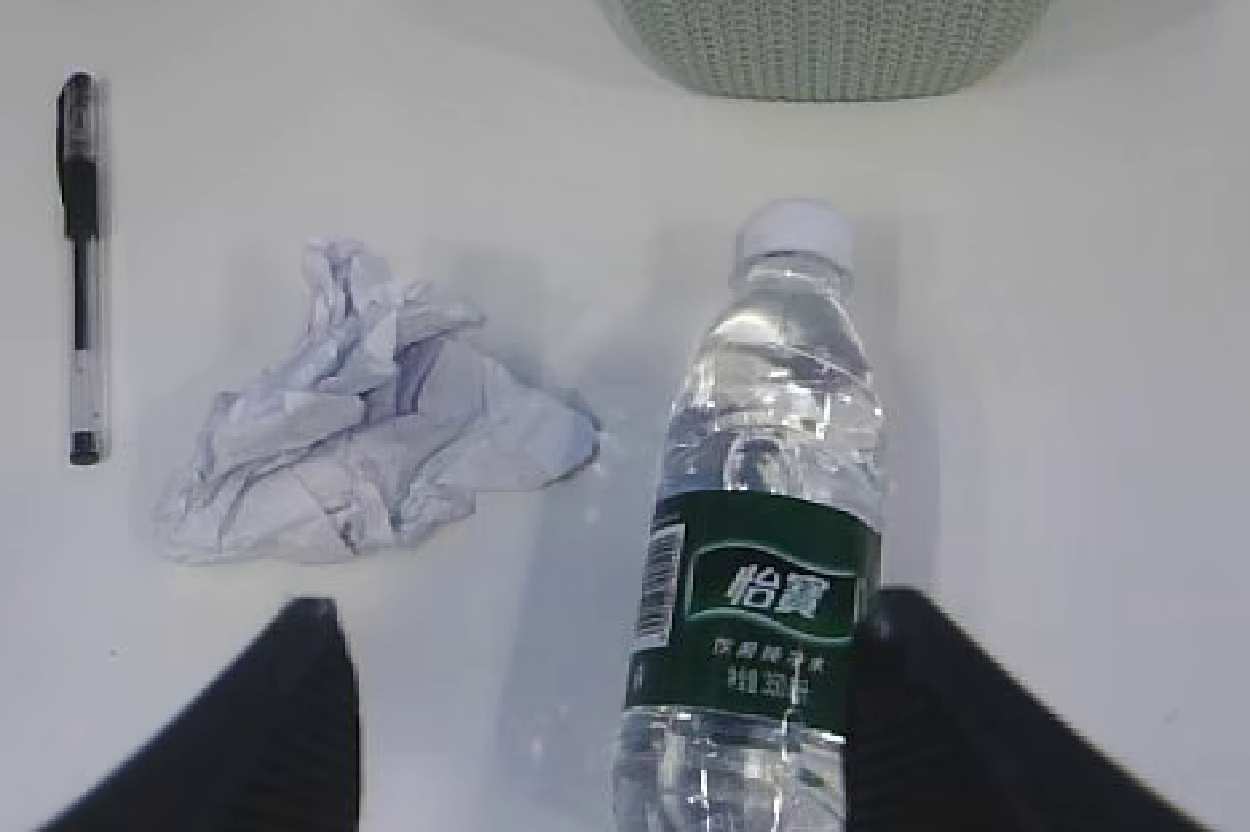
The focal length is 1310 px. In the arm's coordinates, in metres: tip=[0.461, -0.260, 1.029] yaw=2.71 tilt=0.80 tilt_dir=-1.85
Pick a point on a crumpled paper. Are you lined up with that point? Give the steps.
Crumpled paper: pixel (373, 448)
Spot straight below the gripper: (704, 760)
Error right in the picture ≈ -0.093 m
Error up in the picture ≈ 0.089 m
Picture right, in the arm's axes = (cos(yaw), sin(yaw)) = (cos(2.71), sin(2.71)) = (-0.908, 0.418)
Picture up, in the arm's axes = (-sin(yaw), cos(yaw)) = (-0.418, -0.908)
Move = error right * picture right + error up * picture up = -0.093 * (-0.908, 0.418) + 0.089 * (-0.418, -0.908) = (0.047, -0.120) m
Target = tip + move = (0.461, -0.260) + (0.047, -0.120) = (0.508, -0.380) m
Length of the move = sqrt(0.047^2 + (-0.120)^2) = 0.129 m
Lined up (within 0.02 m)? 0.129 >= 0.02, so no
